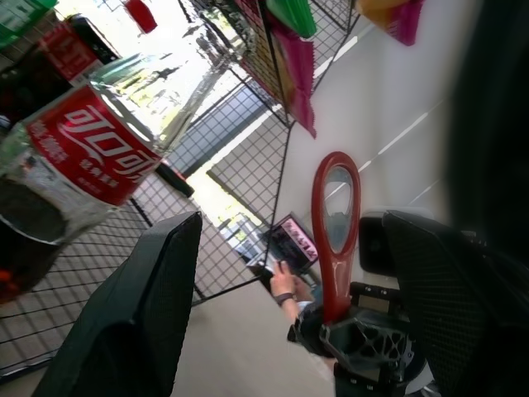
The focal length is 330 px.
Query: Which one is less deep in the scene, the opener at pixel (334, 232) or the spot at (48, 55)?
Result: the opener at pixel (334, 232)
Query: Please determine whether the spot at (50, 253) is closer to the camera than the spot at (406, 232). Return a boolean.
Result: false
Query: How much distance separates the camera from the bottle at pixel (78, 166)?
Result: 136 mm
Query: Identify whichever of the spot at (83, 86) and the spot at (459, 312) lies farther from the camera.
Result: the spot at (83, 86)
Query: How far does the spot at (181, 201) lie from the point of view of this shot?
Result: 636 mm
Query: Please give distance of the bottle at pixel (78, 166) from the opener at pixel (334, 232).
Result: 113 mm
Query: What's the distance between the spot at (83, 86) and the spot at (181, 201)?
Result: 504 mm
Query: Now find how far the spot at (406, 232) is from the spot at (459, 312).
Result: 27 mm
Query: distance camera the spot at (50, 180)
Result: 137 mm
